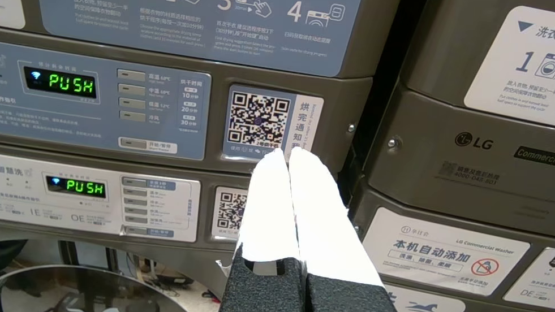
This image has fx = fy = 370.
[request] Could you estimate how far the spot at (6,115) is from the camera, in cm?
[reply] 38.3
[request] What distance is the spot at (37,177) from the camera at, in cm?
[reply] 42.9
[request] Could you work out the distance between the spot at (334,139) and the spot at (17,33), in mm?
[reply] 339
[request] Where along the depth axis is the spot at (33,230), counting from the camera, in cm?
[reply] 47.9
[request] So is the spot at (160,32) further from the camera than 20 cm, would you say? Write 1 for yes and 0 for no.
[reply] 1
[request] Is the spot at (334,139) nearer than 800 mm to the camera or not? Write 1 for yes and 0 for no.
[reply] 1
